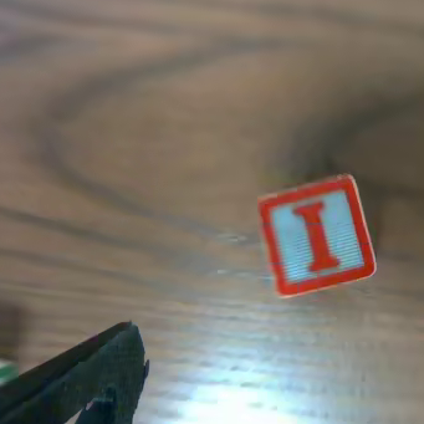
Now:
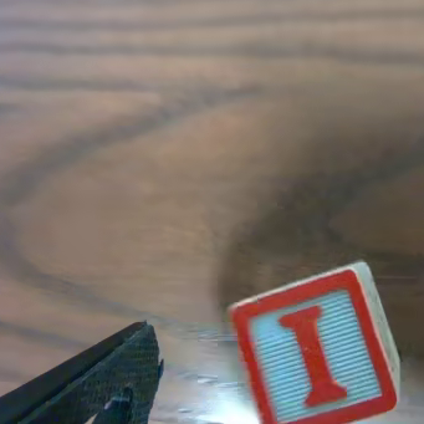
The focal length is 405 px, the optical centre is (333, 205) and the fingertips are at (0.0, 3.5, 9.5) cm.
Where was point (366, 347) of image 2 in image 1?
[356, 232]
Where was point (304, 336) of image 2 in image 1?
[311, 222]
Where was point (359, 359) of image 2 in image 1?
[350, 241]
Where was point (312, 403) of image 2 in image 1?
[314, 269]
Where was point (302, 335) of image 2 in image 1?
[310, 221]
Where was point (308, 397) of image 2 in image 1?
[311, 265]
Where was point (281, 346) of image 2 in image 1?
[294, 229]
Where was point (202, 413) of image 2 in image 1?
[224, 297]
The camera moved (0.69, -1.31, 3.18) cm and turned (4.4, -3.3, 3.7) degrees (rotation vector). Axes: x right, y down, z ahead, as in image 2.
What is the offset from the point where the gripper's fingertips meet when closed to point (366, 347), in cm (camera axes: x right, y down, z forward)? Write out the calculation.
Same point in image 1: (356, 232)
Lens distortion: small
Corrected for the turn = (356, 232) rotated by (-4.4, 3.3, -3.7) degrees = (383, 261)
Shift in y = 261 - 347 = -86 px
Pixels from centre = 261 - 205 = 56 px
Depth = (focal length · move down - pixels from centre · move ahead) / shift = (405 · (-1.31) - 56 · 3.18) / (-86) = (-530.55 - 178.08) / (-86) = -708.63 / (-86) = 8.2 cm
Right of the camera = (x - centre x) · depth / focal length = (366 - 333) · 8.2 / 405 = 0.7 cm
Down from the camera = (y - centre y) · depth / focal length = (347 - 205) · 8.2 / 405 = 2.9 cm
Offset = (right, down, depth) - fingertips = (0.7, 2.9, 8.2) - (0.0, 3.5, 9.5) = (0.7, -0.6, -1.3) cm
Is that point where the fingertips would close? maybe
